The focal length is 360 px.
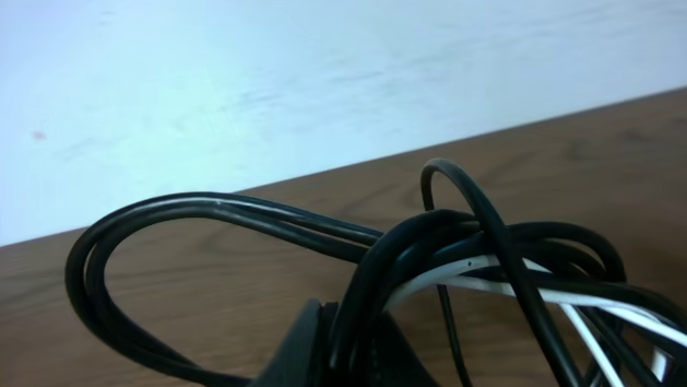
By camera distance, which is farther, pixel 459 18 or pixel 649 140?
pixel 649 140

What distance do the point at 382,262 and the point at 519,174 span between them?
0.47 metres

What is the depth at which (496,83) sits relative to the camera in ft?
1.66

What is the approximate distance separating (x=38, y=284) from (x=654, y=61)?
0.95 m

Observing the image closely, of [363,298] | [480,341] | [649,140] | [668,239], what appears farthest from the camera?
[649,140]

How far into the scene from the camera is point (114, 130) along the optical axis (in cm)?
48.1

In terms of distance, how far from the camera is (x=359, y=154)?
55.9cm

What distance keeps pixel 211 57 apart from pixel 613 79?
0.58 m

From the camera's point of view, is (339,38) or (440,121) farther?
(440,121)

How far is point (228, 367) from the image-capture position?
365mm

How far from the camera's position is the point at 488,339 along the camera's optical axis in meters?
0.34

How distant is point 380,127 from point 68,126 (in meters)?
0.42

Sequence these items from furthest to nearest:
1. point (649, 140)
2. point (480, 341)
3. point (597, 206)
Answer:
point (649, 140)
point (597, 206)
point (480, 341)

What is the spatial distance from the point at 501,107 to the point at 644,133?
198mm

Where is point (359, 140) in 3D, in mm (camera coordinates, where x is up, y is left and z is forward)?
(81, -25, 542)

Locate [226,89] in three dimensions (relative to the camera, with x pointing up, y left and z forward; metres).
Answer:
(0.136, 0.152, 0.463)

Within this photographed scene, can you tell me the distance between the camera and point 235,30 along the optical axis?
0.42 m

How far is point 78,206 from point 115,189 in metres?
0.07

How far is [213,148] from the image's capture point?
51.7 cm

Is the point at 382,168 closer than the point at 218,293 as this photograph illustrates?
No

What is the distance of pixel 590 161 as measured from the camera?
47.8 centimetres

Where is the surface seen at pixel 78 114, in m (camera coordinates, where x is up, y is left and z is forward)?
(0.103, 0.345, 0.460)

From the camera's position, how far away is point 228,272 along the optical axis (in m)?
0.46
